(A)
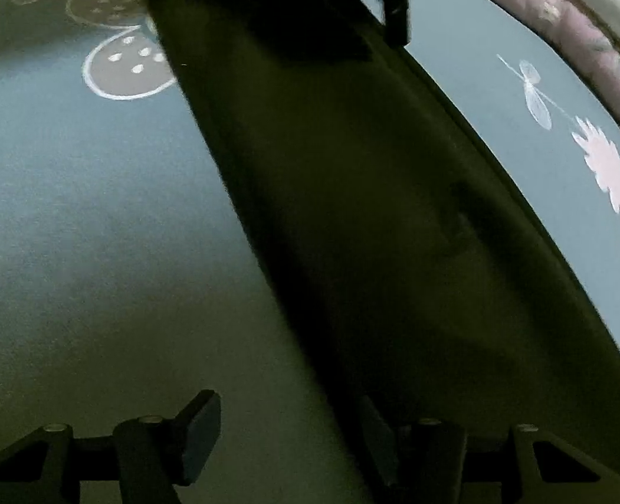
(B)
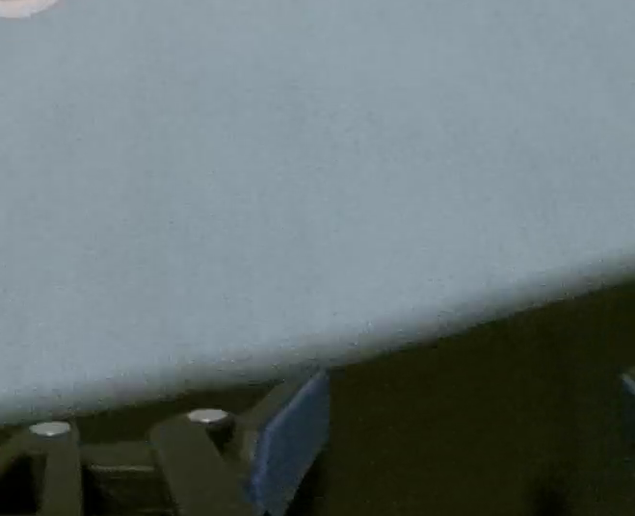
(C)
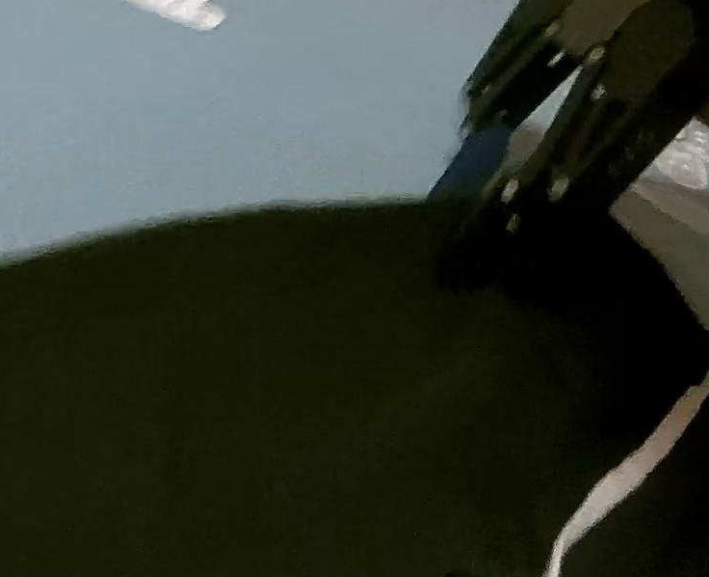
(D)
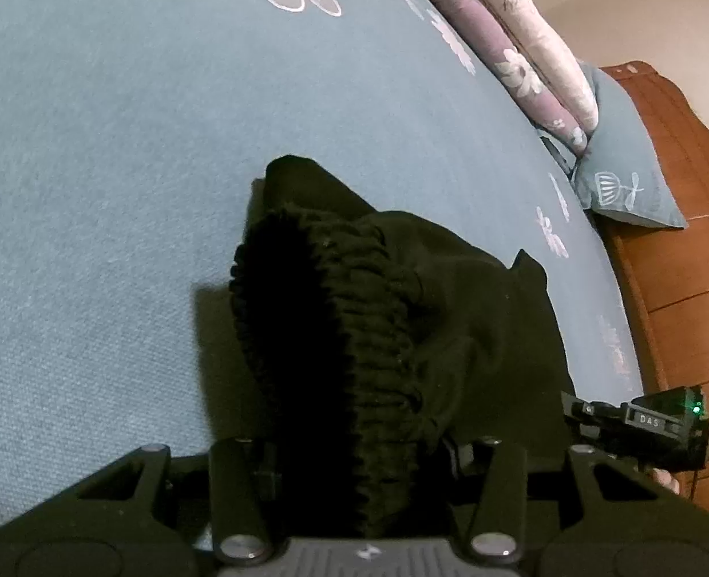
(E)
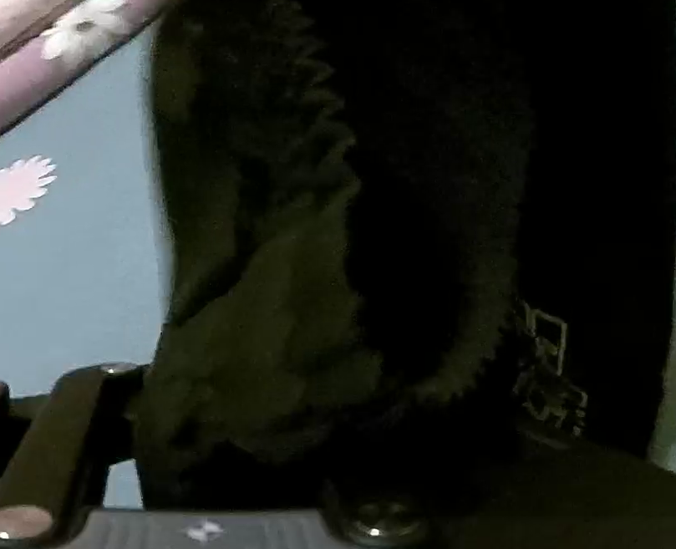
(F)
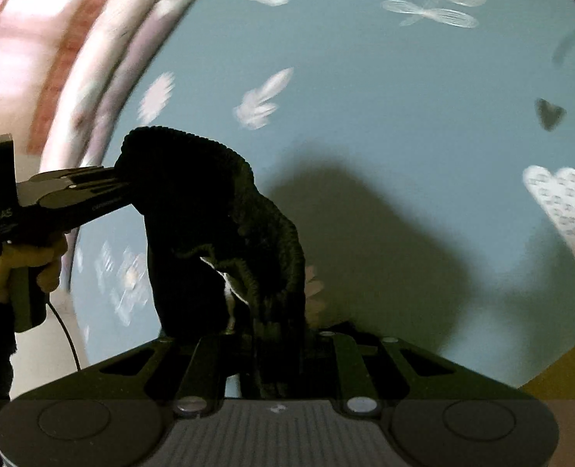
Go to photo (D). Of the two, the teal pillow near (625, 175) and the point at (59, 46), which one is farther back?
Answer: The teal pillow near (625, 175)
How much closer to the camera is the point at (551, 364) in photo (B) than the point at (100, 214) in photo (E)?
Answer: 37 centimetres
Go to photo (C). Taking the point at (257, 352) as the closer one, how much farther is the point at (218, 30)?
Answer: 16 centimetres
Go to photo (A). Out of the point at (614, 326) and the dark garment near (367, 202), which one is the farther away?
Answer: The point at (614, 326)
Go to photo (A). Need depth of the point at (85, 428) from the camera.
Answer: 14 centimetres
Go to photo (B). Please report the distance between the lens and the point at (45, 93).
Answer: 26 centimetres
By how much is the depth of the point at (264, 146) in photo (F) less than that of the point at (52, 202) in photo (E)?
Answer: 25 centimetres
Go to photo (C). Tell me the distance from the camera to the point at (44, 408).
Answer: 20 centimetres
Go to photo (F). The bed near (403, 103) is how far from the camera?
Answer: 27 centimetres
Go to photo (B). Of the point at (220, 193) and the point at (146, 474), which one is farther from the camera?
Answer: The point at (220, 193)
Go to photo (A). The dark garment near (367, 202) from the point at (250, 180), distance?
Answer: 6 centimetres
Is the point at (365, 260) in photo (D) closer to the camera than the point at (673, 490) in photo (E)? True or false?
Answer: False
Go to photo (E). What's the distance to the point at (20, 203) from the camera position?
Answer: 65 centimetres
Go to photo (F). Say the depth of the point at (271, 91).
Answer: 38 centimetres
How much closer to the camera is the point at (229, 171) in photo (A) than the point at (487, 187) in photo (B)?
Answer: 4 centimetres
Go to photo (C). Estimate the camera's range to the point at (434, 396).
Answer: 24 centimetres
